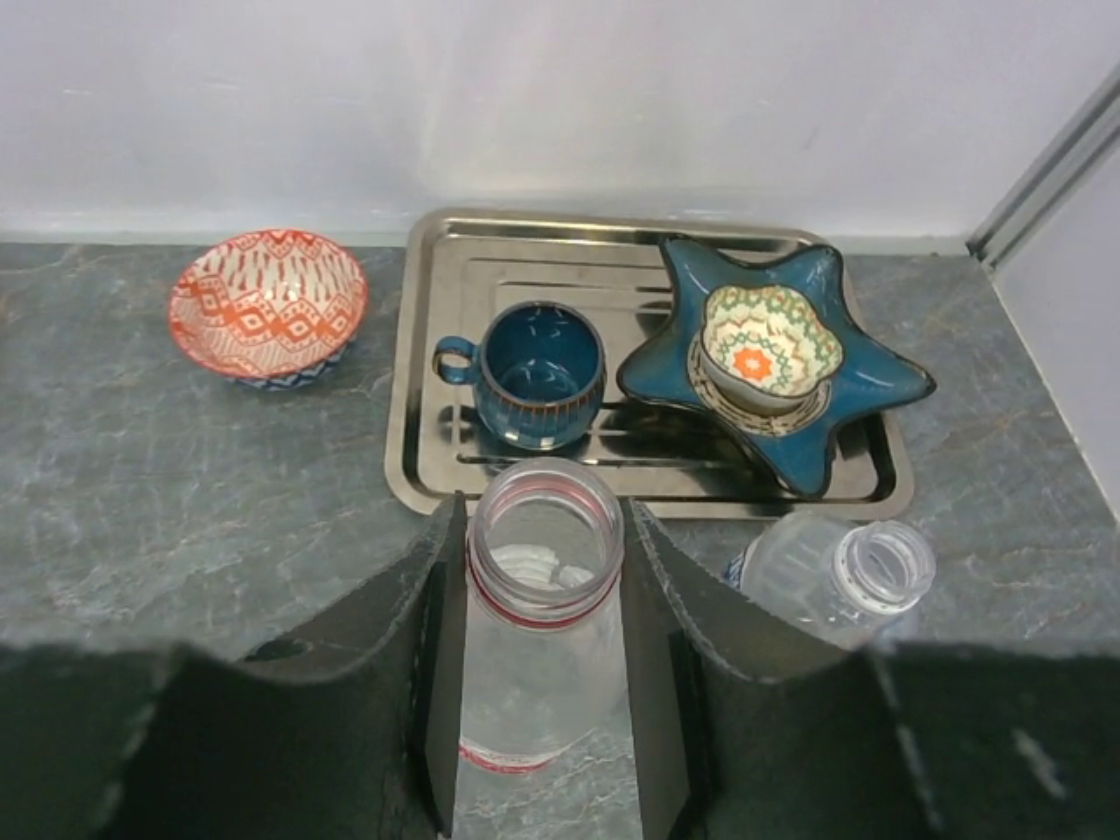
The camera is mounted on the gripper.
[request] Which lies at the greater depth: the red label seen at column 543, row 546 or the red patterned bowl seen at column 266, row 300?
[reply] The red patterned bowl.
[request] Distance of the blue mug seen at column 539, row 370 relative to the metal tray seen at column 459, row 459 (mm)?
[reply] 82 mm.
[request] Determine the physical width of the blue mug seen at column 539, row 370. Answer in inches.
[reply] 3.3 in.
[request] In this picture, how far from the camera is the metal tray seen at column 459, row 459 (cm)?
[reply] 43.8 cm.
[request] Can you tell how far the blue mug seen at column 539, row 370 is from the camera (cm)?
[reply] 46.3 cm.
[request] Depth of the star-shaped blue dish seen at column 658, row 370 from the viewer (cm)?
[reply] 46.0 cm.
